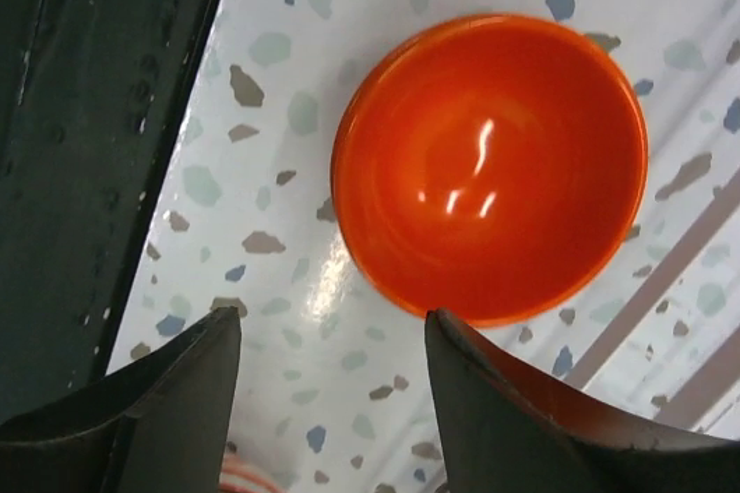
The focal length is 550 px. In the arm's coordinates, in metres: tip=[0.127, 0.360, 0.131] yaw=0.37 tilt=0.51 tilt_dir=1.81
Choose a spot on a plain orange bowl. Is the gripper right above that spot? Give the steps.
Plain orange bowl: pixel (489, 165)
Going straight down, the gripper lands at: (314, 199)
Gap right in the picture ~ 0.072 m
Gap up in the picture ~ 0.022 m
Picture right, in the arm's axes = (cos(yaw), sin(yaw)) = (cos(0.37), sin(0.37)) = (0.932, 0.362)
Picture up, in the arm's axes = (-sin(yaw), cos(yaw)) = (-0.362, 0.932)
Move = gap right * picture right + gap up * picture up = 0.072 * (0.932, 0.362) + 0.022 * (-0.362, 0.932) = (0.059, 0.047) m
Target = tip + move = (0.127, 0.360) + (0.059, 0.047) = (0.186, 0.407) m
Distance to move = sqrt(0.059**2 + 0.047**2) = 0.075 m
Lined up (within 0.02 m)? 0.075 >= 0.02, so no
